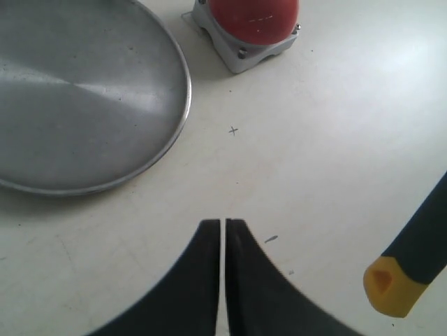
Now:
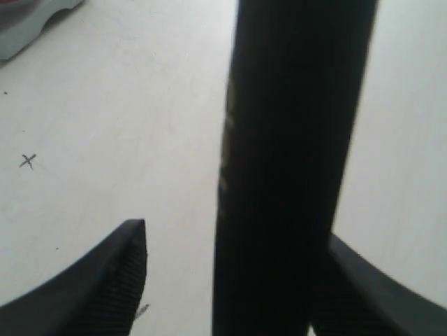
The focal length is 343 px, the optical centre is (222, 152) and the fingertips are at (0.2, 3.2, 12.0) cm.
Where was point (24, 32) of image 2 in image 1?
[252, 62]
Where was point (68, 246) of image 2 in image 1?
[243, 183]
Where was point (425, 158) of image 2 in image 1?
out of view
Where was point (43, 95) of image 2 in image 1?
[248, 98]
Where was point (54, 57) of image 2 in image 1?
[259, 80]
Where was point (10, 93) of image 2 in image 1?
[233, 92]
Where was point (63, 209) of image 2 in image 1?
[244, 162]
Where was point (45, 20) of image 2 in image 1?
[262, 58]
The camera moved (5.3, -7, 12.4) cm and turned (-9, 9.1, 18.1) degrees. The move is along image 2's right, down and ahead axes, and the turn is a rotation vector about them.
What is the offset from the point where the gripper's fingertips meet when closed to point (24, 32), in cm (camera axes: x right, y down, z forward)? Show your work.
Match in image 1: (252, 62)
Lens distortion: small
Without the rotation = (252, 62) rotated by (9, -9.1, -18.1) degrees = (158, 5)
Disparity in x = 158 - 24 = 134 px
Pixels from centre = 158 - 222 = -64 px
Depth = (focal length · move right - pixels from centre · move ahead) / disparity = (343 · 5.3 - (-64) · 12.4) / 134 = (1817.9 - (-793.6)) / 134 = 2611.5 / 134 = 19.5 cm
Right of the camera ≈ -11.1 cm
Down from the camera ≈ -6.7 cm
Offset = (right, down, depth) - fingertips = (-11.1, -6.7, 19.5) - (0.2, 3.2, 12.0) = (-11.3, -9.9, 7.5) cm
Would closing now pinch that exact spot? no
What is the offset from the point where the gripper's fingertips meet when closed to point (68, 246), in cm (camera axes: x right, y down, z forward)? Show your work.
Match in image 1: (243, 183)
Lens distortion: small
Without the rotation = (243, 183) rotated by (9, -9.1, -18.1) degrees = (189, 130)
Disparity in x = 189 - 68 = 121 px
Pixels from centre = 189 - 222 = -33 px
Depth = (focal length · move right - pixels from centre · move ahead) / disparity = (343 · 5.3 - (-33) · 12.4) / 121 = (1817.9 - (-409.2)) / 121 = 2227.1 / 121 = 18.4 cm
Right of the camera = (x - centre x) · depth / focal length = (68 - 222) · 18.4 / 343 = -8.3 cm
Down from the camera = (y - centre y) · depth / focal length = (246 - 152) · 18.4 / 343 = 5.0 cm
Offset = (right, down, depth) - fingertips = (-8.3, 5.0, 18.4) - (0.2, 3.2, 12.0) = (-8.5, 1.8, 6.4) cm
Would closing now pinch that exact spot? no
